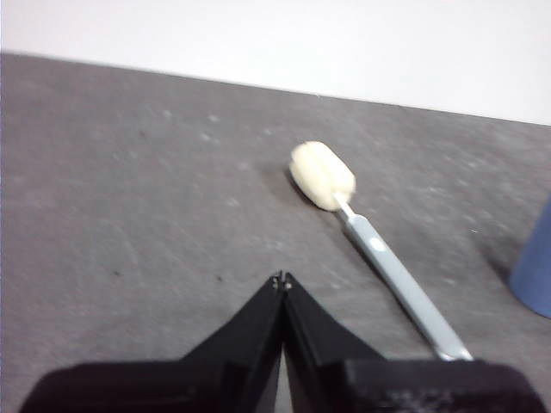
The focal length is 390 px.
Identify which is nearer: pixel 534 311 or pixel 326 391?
pixel 326 391

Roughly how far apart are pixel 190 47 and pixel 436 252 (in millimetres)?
537

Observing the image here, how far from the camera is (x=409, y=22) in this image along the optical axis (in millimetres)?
749

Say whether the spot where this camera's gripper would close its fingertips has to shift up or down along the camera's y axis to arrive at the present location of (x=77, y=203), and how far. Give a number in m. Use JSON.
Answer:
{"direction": "up", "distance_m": 0.030}

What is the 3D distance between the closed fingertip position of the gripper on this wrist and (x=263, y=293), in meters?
0.020

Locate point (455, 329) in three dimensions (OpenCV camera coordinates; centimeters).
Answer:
(13.6, 9.6, 30.9)

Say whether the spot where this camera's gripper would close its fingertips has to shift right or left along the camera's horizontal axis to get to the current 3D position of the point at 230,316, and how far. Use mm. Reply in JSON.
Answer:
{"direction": "left", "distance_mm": 36}

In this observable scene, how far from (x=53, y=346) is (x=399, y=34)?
763 mm

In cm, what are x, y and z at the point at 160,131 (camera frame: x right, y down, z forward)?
(-15.4, -9.7, 49.8)

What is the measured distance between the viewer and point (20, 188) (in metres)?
0.343

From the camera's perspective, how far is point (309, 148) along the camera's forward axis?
0.418 metres

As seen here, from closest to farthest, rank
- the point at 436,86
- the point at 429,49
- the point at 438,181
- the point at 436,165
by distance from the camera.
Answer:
the point at 438,181 < the point at 436,165 < the point at 429,49 < the point at 436,86

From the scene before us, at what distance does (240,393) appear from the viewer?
0.228 feet

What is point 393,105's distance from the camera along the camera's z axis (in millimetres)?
838

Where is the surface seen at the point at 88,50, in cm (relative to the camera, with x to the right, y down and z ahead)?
(-32.0, -26.0, 65.0)

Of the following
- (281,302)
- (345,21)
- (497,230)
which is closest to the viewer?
(281,302)

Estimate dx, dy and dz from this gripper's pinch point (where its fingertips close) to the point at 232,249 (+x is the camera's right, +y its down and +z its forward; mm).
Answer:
(-42, 9, 199)

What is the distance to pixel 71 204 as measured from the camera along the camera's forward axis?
13.32 inches

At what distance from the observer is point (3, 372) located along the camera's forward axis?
8.20 inches

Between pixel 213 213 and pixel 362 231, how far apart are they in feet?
0.466

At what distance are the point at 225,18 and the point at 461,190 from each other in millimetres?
474

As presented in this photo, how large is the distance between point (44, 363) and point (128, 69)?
0.579 meters

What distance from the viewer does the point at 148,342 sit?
241 mm

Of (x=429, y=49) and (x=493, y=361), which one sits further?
(x=429, y=49)

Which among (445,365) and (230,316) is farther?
(230,316)

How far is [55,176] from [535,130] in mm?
977

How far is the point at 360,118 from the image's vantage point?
2.352 ft
